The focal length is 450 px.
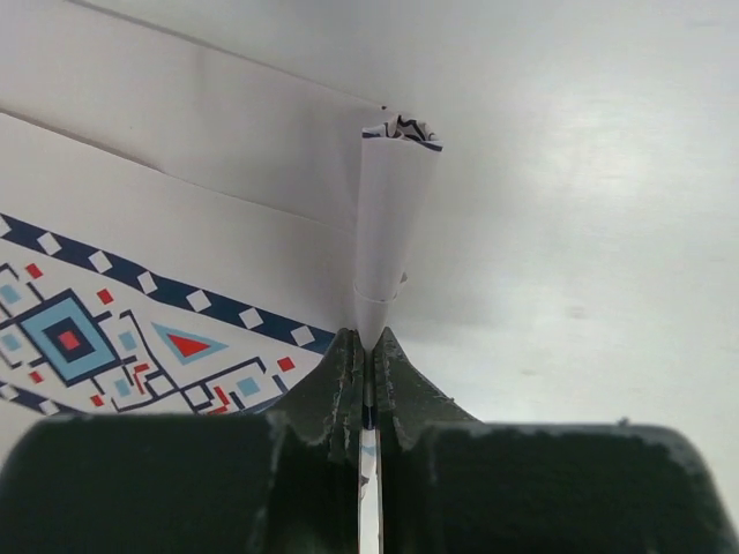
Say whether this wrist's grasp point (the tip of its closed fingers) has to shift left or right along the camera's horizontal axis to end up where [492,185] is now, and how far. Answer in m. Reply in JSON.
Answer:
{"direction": "right", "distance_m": 0.036}

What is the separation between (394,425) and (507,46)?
10.1cm

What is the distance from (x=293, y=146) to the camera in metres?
0.131

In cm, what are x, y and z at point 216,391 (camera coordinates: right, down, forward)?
(-5.8, 4.2, 17.1)

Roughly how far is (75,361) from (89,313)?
0.025m

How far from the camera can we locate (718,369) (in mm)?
143

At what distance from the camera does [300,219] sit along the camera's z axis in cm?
14.0

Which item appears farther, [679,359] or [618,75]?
[679,359]

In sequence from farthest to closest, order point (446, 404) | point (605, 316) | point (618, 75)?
point (605, 316), point (618, 75), point (446, 404)

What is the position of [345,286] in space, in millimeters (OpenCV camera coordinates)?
(-8, 2, 148)

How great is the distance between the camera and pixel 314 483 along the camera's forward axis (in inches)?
1.83

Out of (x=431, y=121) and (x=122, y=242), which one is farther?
(x=122, y=242)

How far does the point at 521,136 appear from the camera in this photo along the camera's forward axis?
0.125 metres

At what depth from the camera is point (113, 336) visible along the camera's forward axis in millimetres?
166

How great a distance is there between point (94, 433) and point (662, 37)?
0.465 ft

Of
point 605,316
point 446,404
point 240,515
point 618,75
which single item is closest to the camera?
point 240,515

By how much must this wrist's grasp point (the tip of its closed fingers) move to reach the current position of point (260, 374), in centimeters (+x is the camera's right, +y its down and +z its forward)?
(-4.0, 1.6, 1.6)

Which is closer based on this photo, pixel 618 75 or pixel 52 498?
pixel 52 498

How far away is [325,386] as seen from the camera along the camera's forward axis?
0.092 m

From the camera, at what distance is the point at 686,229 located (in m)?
0.129

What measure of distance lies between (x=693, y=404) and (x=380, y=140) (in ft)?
0.441

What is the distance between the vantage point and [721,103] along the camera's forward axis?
0.115 metres

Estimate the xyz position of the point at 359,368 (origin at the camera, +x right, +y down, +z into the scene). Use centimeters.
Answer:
(-0.2, 2.0, 10.4)

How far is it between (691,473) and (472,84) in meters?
0.112

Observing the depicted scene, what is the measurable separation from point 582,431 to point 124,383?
7.17 inches

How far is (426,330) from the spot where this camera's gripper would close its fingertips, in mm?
19

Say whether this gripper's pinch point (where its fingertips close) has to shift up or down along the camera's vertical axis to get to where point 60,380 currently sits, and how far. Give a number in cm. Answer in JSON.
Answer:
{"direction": "down", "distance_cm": 2.1}
